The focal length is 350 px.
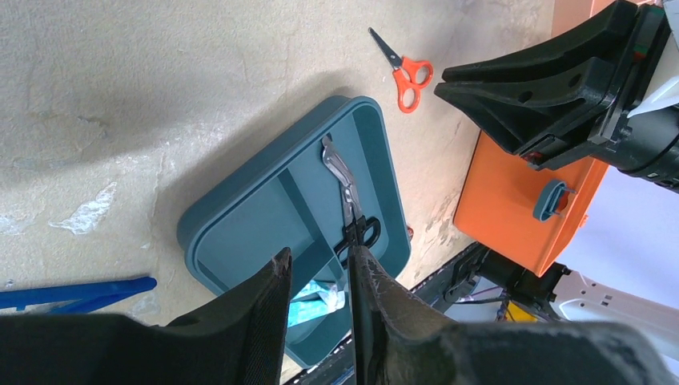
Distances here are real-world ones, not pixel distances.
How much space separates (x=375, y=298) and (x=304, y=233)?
188 mm

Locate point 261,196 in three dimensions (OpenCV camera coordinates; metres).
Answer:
(-0.055, 0.000, 0.229)

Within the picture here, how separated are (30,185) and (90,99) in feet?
0.14

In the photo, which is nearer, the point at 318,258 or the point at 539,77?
the point at 539,77

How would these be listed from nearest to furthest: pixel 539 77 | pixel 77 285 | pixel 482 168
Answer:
pixel 77 285 → pixel 539 77 → pixel 482 168

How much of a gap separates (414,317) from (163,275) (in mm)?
178

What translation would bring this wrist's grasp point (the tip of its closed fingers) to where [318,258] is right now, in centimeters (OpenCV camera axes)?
(-1.3, 2.5, 12.7)

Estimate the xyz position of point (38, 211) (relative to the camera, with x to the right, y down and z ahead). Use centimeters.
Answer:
(-13.2, 0.7, 14.7)

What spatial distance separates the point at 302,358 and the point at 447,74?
27.2 cm

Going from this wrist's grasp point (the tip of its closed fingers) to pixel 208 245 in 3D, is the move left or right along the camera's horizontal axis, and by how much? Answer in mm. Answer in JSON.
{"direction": "left", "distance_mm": 78}

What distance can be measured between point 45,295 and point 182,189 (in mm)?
77

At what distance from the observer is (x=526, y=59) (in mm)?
221

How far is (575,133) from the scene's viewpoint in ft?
0.68

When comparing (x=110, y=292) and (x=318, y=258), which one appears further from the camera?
(x=318, y=258)

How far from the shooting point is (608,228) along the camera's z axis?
72.0 cm

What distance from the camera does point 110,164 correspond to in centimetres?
15.9

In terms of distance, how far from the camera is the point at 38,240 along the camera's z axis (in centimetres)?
15.2

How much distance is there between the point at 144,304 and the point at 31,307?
5.2 cm

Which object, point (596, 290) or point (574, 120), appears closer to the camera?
point (574, 120)

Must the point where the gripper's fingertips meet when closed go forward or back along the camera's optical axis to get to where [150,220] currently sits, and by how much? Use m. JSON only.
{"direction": "forward", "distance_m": 0.035}

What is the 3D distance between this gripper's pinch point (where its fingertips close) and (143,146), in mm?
104

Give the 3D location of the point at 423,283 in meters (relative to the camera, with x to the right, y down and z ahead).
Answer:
(0.117, 0.129, 0.508)

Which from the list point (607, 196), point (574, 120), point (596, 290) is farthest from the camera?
point (607, 196)

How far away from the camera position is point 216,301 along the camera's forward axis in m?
0.09

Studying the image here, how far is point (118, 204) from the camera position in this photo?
0.17m

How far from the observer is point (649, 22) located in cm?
17.2

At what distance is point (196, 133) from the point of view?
7.16 inches
